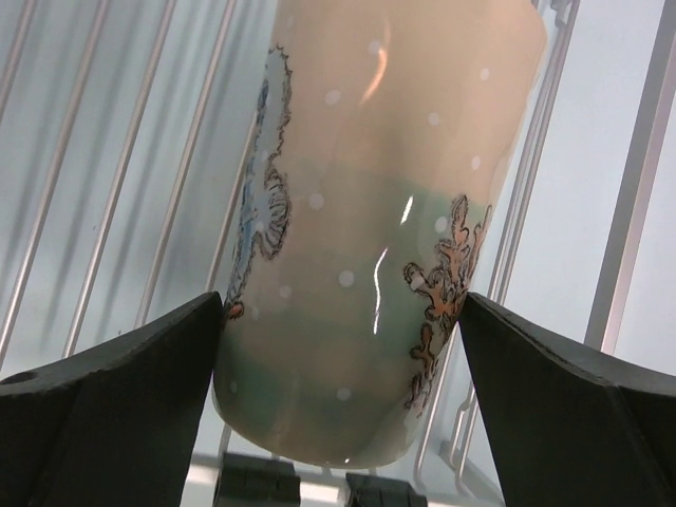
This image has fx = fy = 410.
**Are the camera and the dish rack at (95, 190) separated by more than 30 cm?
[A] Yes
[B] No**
B

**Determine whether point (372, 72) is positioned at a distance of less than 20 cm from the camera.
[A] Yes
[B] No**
A

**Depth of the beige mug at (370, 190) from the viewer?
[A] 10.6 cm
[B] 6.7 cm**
A

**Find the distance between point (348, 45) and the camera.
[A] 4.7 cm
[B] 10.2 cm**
B

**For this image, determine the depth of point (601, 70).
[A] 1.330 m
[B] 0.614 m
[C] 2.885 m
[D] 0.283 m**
D

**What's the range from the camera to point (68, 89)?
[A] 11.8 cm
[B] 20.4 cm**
B

